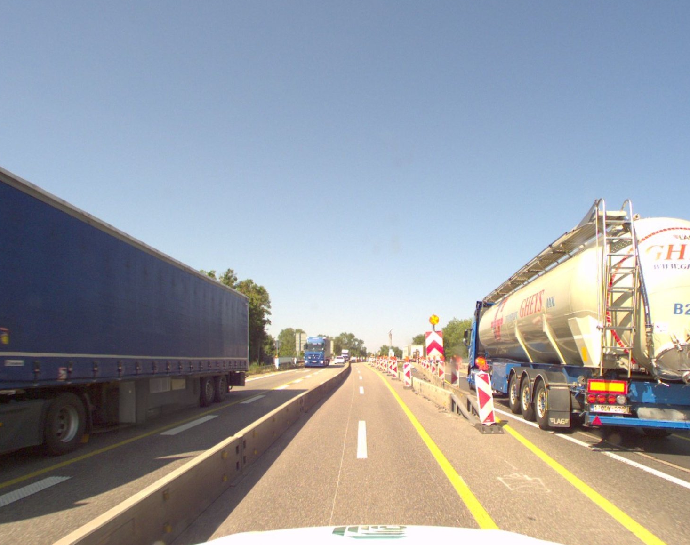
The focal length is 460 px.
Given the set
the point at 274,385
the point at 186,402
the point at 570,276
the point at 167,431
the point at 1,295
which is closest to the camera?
the point at 1,295

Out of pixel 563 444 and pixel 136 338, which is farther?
pixel 136 338

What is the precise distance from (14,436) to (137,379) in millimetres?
3424

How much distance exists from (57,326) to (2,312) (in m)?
1.00

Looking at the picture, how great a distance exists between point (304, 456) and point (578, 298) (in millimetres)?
5013

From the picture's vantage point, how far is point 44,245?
7.09 meters

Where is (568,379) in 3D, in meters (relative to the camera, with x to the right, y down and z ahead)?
(4.15, 1.94, 8.03)

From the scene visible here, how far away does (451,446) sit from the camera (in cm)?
720

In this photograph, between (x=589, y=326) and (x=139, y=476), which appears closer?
(x=139, y=476)

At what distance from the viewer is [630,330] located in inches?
246

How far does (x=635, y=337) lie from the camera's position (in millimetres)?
6199

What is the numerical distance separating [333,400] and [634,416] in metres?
10.7

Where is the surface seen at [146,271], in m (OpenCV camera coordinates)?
(-4.28, 0.04, 10.29)

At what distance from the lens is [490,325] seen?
1547cm

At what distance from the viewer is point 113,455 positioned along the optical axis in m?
6.96

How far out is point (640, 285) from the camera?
5.91 m

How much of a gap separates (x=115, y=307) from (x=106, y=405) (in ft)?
6.01

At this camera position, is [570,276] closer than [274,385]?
Yes

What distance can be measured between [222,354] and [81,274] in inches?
304

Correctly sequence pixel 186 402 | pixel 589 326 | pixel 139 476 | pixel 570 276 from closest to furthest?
pixel 139 476, pixel 589 326, pixel 570 276, pixel 186 402

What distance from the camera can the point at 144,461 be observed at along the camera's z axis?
6.60 meters

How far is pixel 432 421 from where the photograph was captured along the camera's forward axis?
396 inches

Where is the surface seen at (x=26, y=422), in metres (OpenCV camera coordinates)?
(-4.41, 2.07, 6.26)
